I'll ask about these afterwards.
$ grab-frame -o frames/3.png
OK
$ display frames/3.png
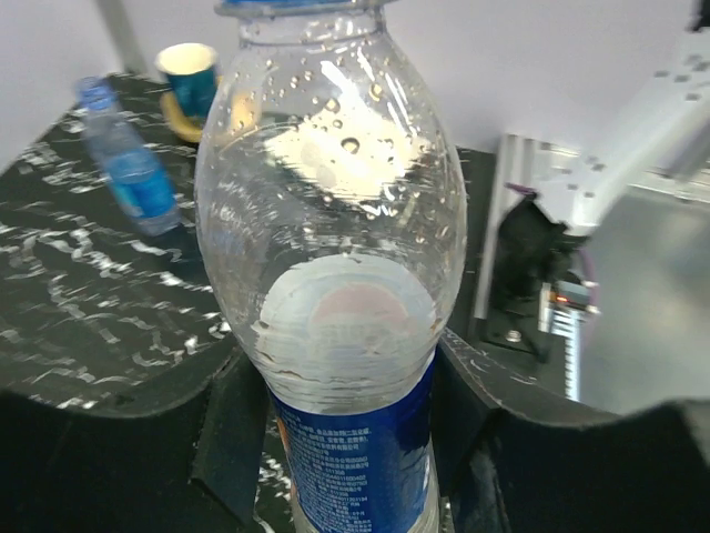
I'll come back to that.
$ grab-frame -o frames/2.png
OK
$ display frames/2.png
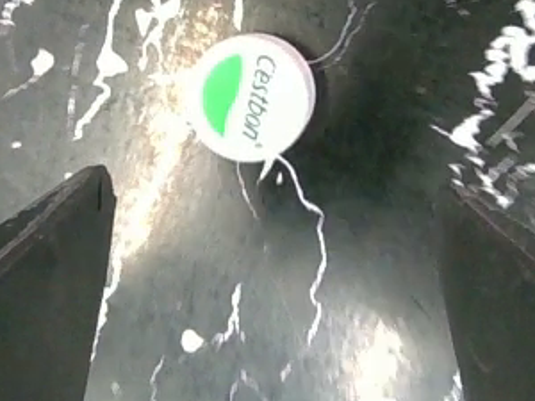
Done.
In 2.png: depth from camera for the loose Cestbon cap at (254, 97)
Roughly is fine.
Roughly 177mm.

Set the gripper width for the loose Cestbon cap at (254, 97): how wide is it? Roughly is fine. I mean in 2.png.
Roughly 34mm.

